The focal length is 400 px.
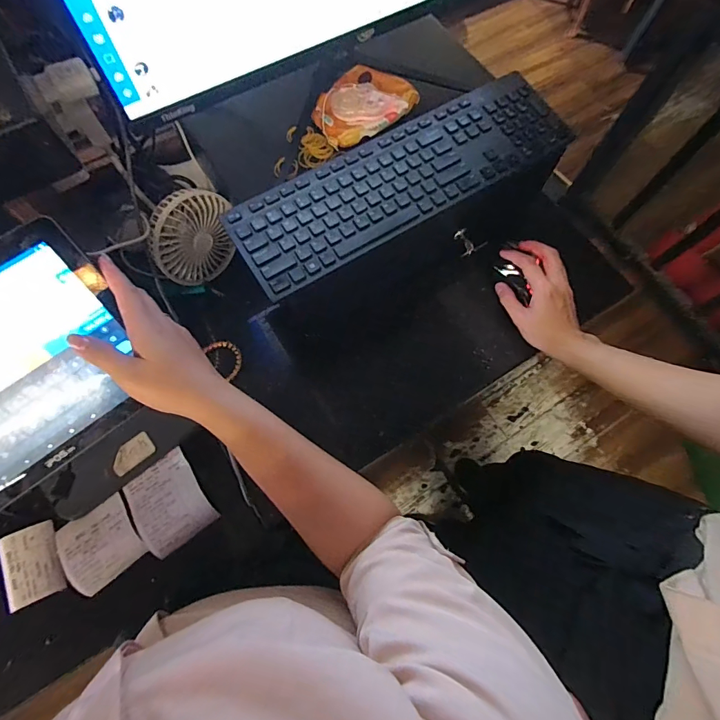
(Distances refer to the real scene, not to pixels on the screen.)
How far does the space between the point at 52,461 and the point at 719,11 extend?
1633 millimetres

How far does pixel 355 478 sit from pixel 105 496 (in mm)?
327

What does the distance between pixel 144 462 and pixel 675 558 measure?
557 mm

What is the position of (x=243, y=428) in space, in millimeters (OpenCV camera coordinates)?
(-99, 58, 341)

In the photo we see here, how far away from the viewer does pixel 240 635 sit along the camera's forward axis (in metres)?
0.230

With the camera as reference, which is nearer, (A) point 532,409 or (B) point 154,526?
(B) point 154,526

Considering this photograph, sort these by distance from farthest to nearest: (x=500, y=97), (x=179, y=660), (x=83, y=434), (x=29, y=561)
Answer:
(x=500, y=97) > (x=29, y=561) > (x=83, y=434) > (x=179, y=660)

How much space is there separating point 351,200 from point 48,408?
14.23 inches

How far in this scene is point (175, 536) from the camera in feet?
1.506

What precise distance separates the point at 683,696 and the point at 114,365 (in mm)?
470

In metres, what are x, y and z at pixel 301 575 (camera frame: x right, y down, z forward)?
(-0.065, 0.242, 0.450)

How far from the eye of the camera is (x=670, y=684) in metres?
0.286

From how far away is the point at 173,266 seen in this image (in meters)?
0.511

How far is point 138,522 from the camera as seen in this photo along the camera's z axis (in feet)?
1.512

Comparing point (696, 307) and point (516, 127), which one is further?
point (696, 307)

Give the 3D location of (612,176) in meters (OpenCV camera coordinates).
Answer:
(0.887, -0.645, 1.405)

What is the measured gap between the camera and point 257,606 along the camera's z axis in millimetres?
266

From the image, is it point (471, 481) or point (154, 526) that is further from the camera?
point (471, 481)

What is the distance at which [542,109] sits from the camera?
0.516m

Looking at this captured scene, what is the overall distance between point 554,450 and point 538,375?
264 mm

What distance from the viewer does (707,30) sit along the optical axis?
103.0 centimetres

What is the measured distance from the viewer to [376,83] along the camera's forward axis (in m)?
0.517

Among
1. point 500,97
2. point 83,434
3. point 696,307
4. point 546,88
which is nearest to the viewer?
point 83,434
